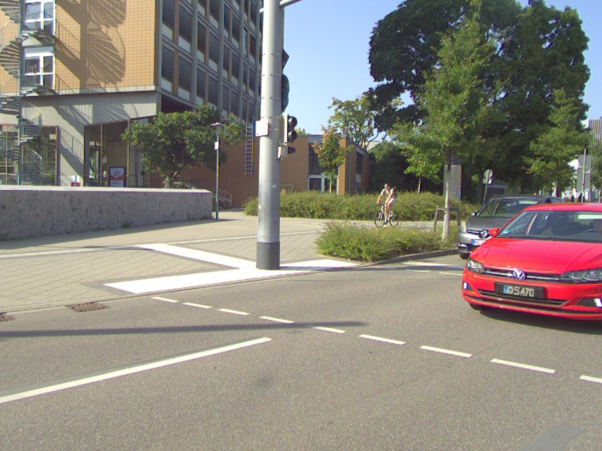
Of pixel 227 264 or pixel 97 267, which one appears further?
pixel 227 264

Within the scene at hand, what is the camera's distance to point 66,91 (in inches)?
1349

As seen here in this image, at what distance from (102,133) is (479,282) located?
130 feet

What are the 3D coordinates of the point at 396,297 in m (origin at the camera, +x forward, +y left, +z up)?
(8.55, -1.41, -1.05)

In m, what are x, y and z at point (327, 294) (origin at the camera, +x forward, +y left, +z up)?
(8.62, -0.39, -1.04)

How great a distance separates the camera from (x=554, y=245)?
286 inches

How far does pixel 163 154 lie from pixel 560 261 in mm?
27417

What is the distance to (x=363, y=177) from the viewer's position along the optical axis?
48.8 meters

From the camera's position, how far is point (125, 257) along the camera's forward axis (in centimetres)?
1136

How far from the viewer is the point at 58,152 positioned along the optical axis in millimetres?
34967

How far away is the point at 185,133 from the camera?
31601mm

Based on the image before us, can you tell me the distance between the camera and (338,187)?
122ft

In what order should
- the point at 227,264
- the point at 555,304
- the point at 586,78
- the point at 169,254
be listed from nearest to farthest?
the point at 555,304 → the point at 227,264 → the point at 169,254 → the point at 586,78

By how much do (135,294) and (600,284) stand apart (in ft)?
20.0

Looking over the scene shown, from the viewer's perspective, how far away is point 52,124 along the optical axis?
3496cm

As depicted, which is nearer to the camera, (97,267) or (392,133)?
(97,267)

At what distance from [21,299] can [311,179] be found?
30.7m

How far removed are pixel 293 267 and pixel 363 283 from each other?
6.79 ft

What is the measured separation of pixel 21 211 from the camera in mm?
13621

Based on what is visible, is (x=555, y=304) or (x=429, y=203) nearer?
(x=555, y=304)

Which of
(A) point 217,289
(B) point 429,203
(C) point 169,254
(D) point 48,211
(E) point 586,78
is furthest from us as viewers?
(E) point 586,78

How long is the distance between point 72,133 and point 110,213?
20.5 meters

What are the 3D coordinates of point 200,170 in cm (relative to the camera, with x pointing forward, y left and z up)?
(3737, 714, 379)
